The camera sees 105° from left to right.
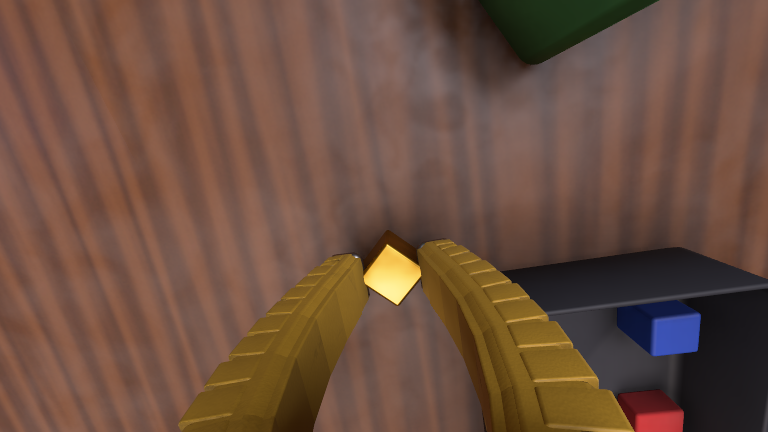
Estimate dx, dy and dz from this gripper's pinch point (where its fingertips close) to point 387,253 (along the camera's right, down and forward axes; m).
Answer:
(-0.003, -0.012, -0.007)

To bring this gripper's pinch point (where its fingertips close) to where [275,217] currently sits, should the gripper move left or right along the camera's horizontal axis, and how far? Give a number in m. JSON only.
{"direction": "left", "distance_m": 0.071}

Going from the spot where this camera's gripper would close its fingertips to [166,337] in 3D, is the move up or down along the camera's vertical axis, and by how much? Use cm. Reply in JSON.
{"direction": "down", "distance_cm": 5.3}

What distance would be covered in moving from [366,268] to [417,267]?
2.7cm

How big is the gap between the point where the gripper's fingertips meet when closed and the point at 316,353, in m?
0.07

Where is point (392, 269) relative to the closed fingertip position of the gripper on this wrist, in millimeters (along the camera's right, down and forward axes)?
(0, -3, -5)

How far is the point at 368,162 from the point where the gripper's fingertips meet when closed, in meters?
0.06

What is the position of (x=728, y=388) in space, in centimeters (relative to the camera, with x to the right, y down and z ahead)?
(18.6, 9.3, 16.2)

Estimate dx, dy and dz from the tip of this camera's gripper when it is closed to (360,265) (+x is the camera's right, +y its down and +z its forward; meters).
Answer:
(-0.017, -0.005, -0.006)

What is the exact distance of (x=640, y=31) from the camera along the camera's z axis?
15.1 cm

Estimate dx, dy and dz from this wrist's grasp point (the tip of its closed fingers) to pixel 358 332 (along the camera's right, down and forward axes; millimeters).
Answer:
(-22, 47, 35)

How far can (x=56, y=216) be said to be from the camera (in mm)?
188

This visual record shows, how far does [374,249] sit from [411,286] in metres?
0.03

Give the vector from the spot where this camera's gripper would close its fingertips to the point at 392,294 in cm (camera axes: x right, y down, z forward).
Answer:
(0.0, 1.2, -0.2)

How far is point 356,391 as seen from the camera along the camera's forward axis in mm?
212

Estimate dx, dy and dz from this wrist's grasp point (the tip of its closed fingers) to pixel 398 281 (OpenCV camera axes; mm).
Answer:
(3, 4, -4)

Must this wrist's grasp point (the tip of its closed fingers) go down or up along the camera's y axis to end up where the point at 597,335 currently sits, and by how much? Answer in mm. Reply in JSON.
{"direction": "down", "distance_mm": 45}

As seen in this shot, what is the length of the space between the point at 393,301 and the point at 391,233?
39 millimetres

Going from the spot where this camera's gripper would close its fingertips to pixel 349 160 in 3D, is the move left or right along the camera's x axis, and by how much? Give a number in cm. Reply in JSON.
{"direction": "left", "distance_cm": 2.5}

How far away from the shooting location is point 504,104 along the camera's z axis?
0.16 meters
